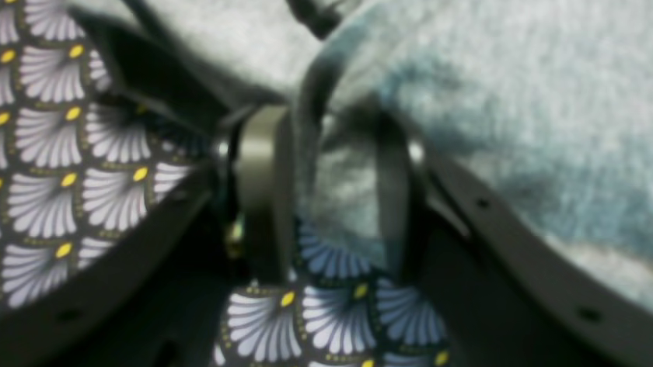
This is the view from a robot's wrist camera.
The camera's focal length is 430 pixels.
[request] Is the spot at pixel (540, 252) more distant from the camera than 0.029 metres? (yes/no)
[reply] yes
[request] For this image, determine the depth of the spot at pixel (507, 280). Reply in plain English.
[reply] Relative to the camera, the spot at pixel (507, 280) sits at a depth of 0.065 metres.
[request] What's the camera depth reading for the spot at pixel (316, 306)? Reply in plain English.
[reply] The distance from the camera to the spot at pixel (316, 306) is 0.164 metres.
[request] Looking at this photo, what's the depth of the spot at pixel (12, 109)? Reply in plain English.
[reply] The camera is separated from the spot at pixel (12, 109) by 0.178 metres.
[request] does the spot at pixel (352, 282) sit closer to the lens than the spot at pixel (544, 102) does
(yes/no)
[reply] no
